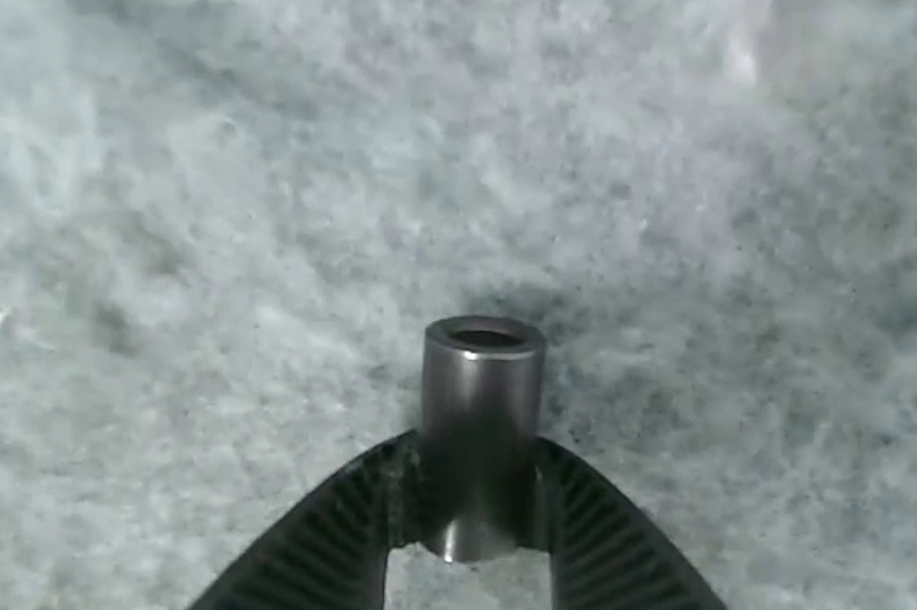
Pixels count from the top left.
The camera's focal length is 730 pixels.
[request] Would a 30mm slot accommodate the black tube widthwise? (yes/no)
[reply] Yes.
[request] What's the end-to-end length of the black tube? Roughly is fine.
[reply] Approx. 38mm.
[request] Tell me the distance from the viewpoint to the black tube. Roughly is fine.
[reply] Approx. 104mm.
